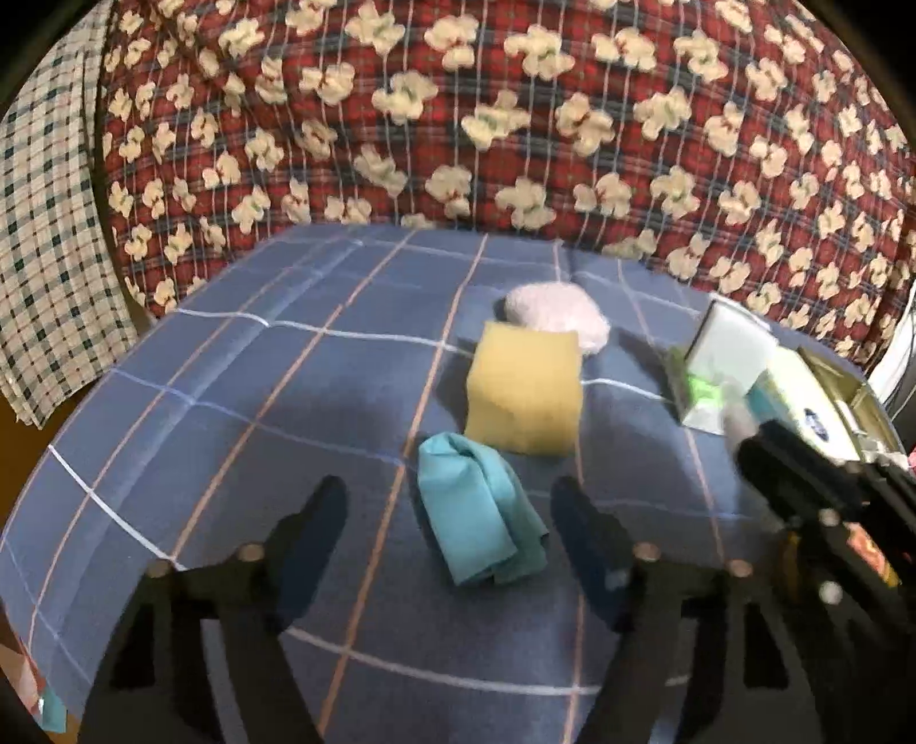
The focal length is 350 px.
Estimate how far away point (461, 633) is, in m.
0.11
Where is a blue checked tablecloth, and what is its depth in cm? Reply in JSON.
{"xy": [229, 401], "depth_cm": 18.5}
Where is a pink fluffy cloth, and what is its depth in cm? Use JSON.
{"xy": [559, 312], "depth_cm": 22.8}
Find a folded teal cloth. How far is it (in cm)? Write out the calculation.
Pixel: (478, 510)
Opposite edges: (429, 525), (523, 489)
Span in pixels = √((523 − 429)² + (525 − 489)²) = 101 px
Physical span ≈ 3.9 cm
Distance from the camera = focal length × physical span ÷ span in pixels = 350 × 3.9 ÷ 101 = 13.5 cm
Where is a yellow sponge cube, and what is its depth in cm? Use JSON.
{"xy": [524, 390], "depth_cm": 15.9}
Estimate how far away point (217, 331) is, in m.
0.24
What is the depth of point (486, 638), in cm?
10.9
